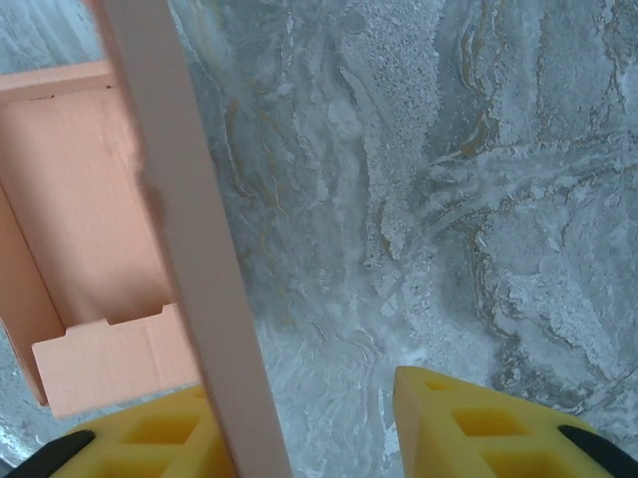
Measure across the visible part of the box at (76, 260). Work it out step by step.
Real size ≈ 16.1 cm
Endpoints: (27, 73), (114, 403)
Size in pixels = sqrt((114 - 27)^2 + (403 - 73)^2) = 341 px
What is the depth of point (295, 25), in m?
0.203
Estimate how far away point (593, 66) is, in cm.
24.4
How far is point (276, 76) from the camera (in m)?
0.208
